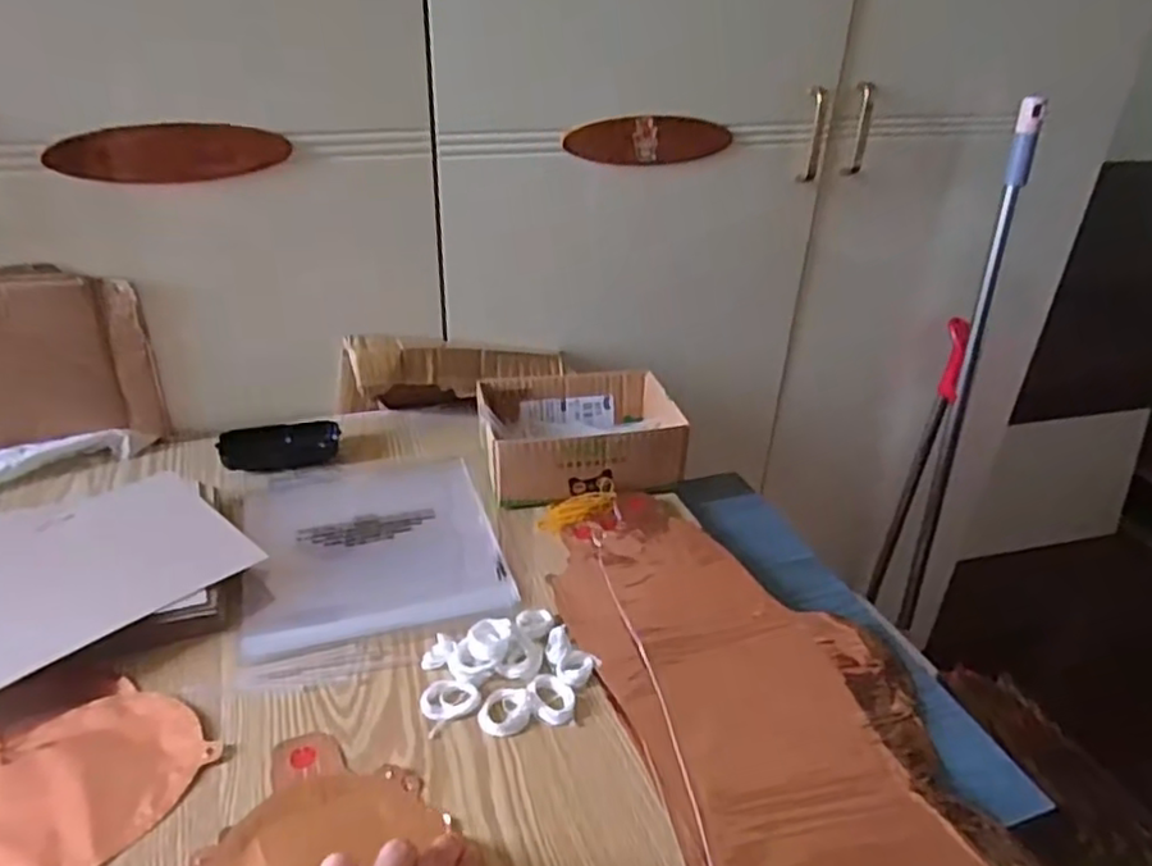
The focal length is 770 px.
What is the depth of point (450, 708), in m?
0.507
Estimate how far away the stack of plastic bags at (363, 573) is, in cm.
64.6
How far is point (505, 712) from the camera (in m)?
0.504
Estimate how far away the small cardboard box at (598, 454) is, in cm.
75.0
